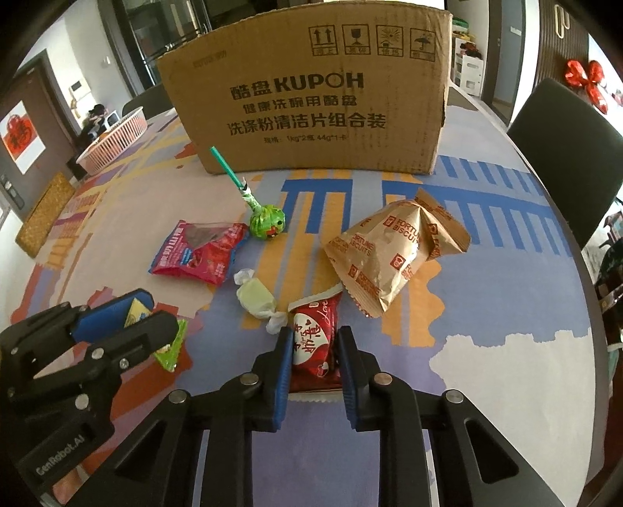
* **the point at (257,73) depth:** 5.1 inches
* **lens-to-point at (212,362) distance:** 5.2 inches
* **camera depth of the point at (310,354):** 4.2 inches
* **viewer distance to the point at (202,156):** 8.3 inches
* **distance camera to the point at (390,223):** 4.8 inches
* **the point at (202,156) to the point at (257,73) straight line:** 4.5 inches
